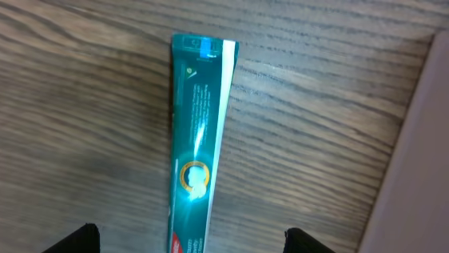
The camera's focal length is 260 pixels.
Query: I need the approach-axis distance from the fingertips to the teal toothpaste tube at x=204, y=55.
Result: 6.4 centimeters or so.
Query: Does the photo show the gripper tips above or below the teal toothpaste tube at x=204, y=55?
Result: The gripper tips appear below the teal toothpaste tube at x=204, y=55 in the photo.
